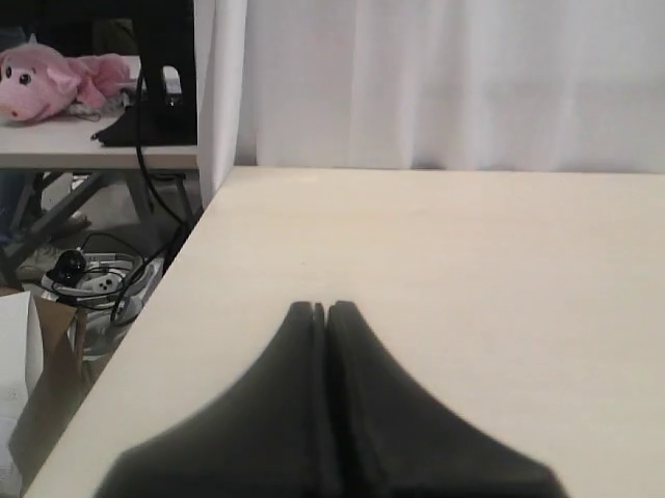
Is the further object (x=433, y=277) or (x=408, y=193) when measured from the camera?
(x=408, y=193)

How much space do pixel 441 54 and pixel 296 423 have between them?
638mm

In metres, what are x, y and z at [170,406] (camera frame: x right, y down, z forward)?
(-0.114, 0.129, 0.368)

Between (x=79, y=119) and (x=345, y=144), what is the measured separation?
653 mm

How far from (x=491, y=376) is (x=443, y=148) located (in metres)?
0.388

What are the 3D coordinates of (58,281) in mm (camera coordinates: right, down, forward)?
(-933, 192, 1775)

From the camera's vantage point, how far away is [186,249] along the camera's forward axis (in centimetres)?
55.6

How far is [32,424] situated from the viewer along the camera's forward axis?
743 millimetres

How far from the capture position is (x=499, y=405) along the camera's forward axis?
13.94 inches

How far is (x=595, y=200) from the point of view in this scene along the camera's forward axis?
2.002 feet

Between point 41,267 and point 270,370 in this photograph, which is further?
point 41,267

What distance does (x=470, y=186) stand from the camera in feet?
2.159

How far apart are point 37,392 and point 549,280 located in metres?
0.739

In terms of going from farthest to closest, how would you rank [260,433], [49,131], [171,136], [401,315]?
[49,131], [171,136], [401,315], [260,433]

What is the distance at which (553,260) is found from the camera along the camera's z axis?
0.504m

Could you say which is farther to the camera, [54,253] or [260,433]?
[54,253]

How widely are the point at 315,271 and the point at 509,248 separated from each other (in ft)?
0.658

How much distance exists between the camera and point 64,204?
59.79 inches

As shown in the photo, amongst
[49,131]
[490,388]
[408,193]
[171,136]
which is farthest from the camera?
[49,131]

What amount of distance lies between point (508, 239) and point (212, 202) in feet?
1.175

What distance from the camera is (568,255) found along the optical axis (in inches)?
20.08

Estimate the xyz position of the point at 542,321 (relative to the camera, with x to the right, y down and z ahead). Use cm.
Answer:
(17.7, 7.9, 42.8)

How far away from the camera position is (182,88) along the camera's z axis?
0.866m
